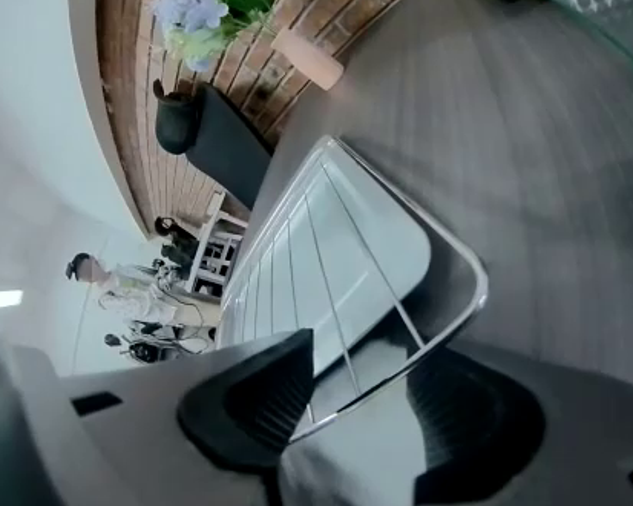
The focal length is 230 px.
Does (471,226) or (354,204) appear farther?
(354,204)

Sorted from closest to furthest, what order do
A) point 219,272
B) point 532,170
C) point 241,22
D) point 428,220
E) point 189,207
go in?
point 532,170
point 428,220
point 241,22
point 219,272
point 189,207

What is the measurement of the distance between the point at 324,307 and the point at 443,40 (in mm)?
273

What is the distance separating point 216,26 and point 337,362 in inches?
16.58

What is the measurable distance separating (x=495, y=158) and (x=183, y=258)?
1.68 meters

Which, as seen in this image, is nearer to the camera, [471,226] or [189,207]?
[471,226]

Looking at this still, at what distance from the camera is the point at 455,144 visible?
11.5 cm

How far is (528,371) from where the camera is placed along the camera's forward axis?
0.203 ft

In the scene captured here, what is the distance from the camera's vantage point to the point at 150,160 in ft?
3.82

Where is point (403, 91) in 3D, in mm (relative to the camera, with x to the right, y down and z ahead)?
(78, -153, 175)

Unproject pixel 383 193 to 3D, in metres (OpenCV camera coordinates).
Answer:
(0.040, -0.035, 0.131)

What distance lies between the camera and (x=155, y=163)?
3.893 ft

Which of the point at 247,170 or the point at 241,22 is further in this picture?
the point at 247,170

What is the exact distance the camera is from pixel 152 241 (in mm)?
3479

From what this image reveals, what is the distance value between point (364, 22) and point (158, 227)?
7.490 feet

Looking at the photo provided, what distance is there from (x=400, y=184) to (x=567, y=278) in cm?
11.5

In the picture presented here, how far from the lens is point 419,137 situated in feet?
0.47

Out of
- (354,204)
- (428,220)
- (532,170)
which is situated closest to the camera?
(532,170)

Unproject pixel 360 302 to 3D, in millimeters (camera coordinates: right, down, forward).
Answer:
(28, 33, 147)

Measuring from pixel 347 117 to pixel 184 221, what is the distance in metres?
2.40

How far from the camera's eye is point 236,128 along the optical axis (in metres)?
0.58

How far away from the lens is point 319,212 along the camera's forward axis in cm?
23.9

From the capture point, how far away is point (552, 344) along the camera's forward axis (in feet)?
0.19
